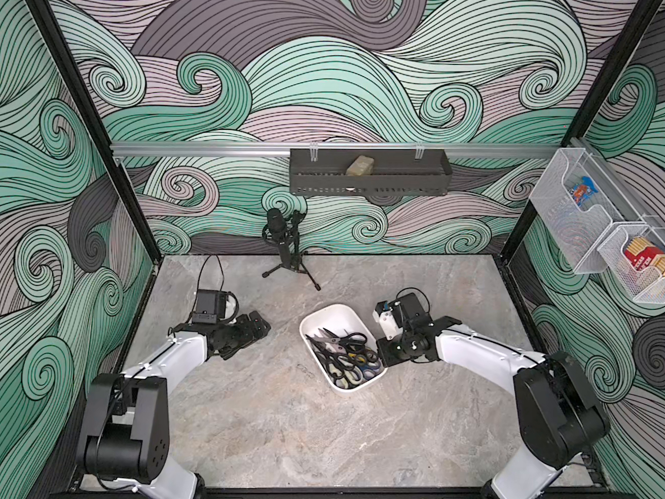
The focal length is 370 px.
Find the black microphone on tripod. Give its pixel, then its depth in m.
(282, 227), 0.982 m
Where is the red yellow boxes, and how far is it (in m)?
(641, 253), 0.674 m
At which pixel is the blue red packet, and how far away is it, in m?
(585, 187), 0.848 m
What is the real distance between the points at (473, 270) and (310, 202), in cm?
57.5
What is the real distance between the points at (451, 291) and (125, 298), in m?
0.986
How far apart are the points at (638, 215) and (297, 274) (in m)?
0.838
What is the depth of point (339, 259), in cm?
123.9
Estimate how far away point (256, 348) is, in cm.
101.4
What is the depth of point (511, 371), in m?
0.512
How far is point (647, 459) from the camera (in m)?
0.753
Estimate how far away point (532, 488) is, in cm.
56.4
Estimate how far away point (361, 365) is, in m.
0.936
